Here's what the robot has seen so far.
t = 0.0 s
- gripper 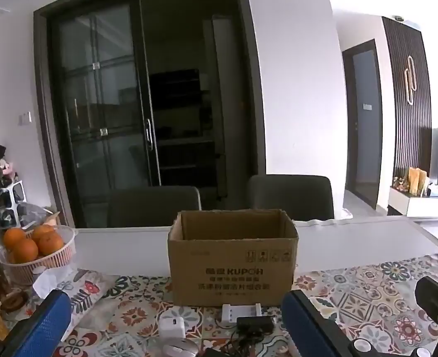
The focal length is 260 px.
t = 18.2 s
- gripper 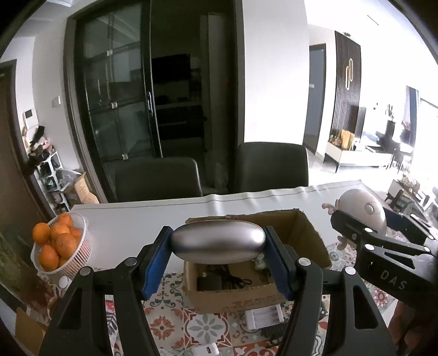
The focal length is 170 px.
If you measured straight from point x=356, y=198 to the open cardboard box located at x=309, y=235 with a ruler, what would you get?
0.6 ft
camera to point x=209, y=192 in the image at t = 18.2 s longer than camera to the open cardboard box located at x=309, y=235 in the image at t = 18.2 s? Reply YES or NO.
YES
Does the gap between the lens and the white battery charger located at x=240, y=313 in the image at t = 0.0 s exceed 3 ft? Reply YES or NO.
NO
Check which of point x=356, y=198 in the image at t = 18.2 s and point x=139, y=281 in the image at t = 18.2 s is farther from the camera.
point x=356, y=198 in the image at t = 18.2 s
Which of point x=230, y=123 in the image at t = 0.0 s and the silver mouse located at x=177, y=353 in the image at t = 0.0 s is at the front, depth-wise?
the silver mouse located at x=177, y=353 in the image at t = 0.0 s
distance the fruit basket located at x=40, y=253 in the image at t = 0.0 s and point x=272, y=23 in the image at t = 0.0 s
5.7 ft
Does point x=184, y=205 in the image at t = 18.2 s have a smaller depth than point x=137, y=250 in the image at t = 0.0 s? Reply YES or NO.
YES
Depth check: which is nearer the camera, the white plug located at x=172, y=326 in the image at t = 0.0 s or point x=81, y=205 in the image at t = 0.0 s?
the white plug located at x=172, y=326 in the image at t = 0.0 s
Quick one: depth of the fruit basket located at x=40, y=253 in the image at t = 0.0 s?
1.7 ft
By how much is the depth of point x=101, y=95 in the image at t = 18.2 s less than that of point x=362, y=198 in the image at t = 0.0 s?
7.3 ft
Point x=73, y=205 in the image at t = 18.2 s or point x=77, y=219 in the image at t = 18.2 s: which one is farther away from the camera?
point x=73, y=205 in the image at t = 18.2 s
